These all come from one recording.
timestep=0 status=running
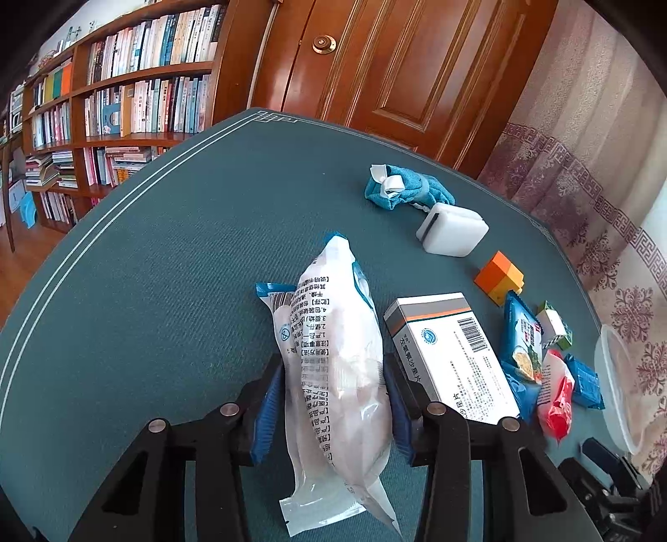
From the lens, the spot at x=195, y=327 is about 12.8 centimeters away.
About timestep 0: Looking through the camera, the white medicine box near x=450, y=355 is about 13.8 centimeters away.
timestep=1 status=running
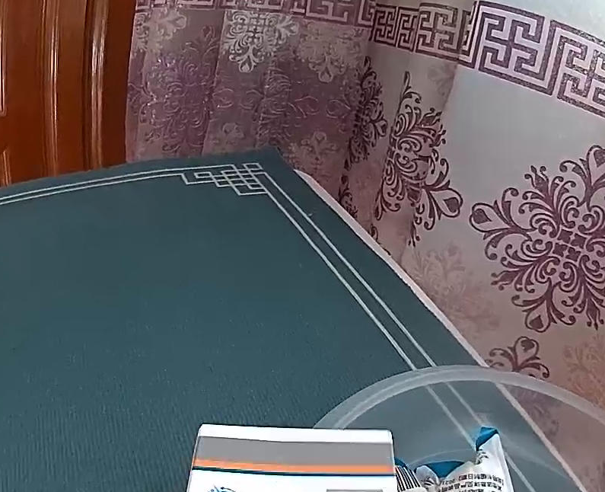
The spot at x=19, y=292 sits 27.1 centimeters from the camera.
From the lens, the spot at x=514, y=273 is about 30.9 centimeters away.
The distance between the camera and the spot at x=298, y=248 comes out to 35.7 centimeters.
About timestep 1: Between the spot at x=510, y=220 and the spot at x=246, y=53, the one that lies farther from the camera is the spot at x=246, y=53.
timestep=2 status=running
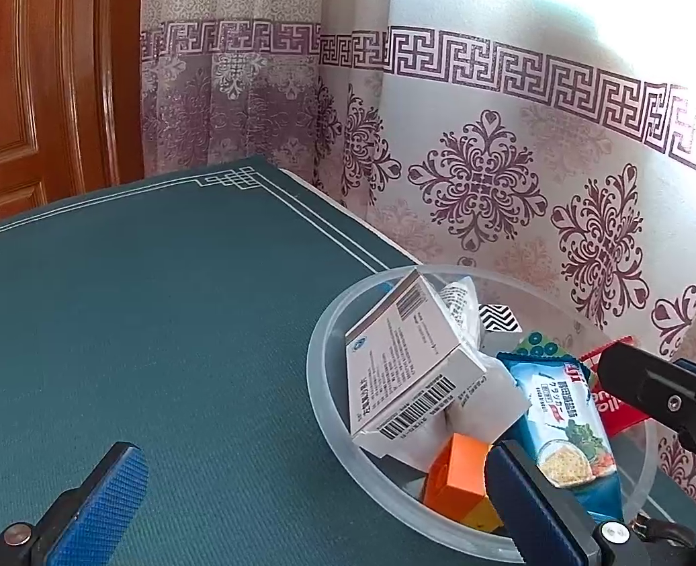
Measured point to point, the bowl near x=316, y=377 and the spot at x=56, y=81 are 81.5 centimeters apart.
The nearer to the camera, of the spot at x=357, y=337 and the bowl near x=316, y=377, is the bowl near x=316, y=377.
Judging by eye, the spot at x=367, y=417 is 16.9 centimeters from the camera.
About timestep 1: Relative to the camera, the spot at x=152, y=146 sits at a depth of 46.3 centimeters.
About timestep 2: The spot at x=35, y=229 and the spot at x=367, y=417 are 42.2 centimeters apart.
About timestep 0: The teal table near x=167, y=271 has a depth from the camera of 14.3 centimeters.
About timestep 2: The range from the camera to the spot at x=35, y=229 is 36.3 centimeters.
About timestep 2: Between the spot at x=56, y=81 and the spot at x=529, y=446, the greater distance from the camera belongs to the spot at x=56, y=81.
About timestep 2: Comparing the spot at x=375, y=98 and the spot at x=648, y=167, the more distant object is the spot at x=375, y=98.
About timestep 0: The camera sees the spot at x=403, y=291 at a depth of 19.0 centimeters.
